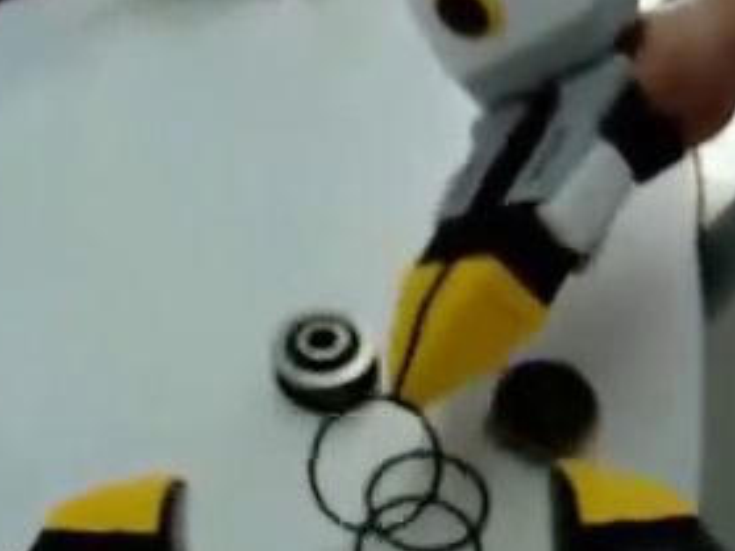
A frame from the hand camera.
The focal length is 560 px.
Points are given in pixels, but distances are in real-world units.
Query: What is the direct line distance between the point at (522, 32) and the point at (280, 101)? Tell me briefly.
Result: I get 28.8 cm.
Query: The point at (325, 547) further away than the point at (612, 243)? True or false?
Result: false
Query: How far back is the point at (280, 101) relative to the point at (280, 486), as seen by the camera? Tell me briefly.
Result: 23.2 cm farther.
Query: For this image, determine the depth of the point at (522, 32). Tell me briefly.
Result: Its depth is about 17.8 cm.
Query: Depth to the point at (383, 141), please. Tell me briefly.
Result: I'd say 37.8 cm.
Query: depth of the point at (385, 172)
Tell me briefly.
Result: That's 35.0 cm.
